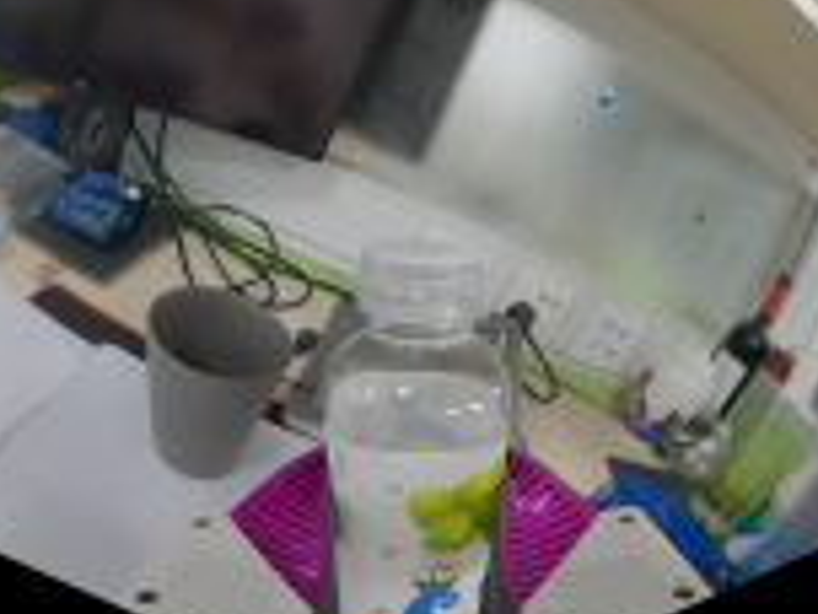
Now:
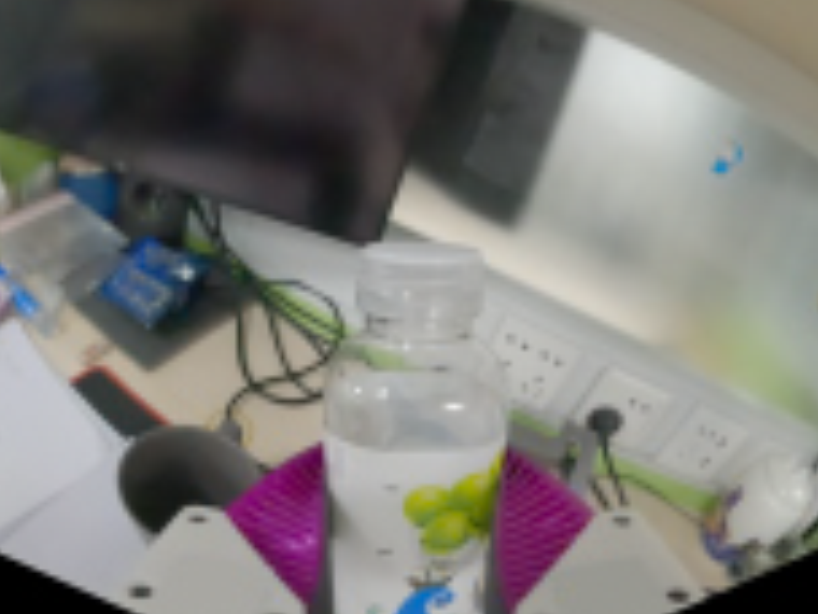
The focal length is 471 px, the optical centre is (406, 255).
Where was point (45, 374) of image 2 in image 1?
[2, 292]
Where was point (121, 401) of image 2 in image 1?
[82, 313]
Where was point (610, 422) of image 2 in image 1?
[527, 315]
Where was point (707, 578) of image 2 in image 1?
[636, 456]
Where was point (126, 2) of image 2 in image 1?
out of view
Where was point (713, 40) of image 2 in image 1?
[602, 5]
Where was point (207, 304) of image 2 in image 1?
[146, 228]
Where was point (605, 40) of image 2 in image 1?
[512, 1]
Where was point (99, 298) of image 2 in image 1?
[44, 223]
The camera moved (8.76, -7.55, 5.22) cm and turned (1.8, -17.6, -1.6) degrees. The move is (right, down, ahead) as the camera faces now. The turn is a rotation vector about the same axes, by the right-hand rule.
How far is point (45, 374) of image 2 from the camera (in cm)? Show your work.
Same point in image 1: (2, 292)
Lens distortion: too large to triangulate
Depth: about 32.8 cm
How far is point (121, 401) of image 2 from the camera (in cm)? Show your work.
Same point in image 1: (82, 313)
Lens distortion: too large to triangulate
Depth: about 35.0 cm
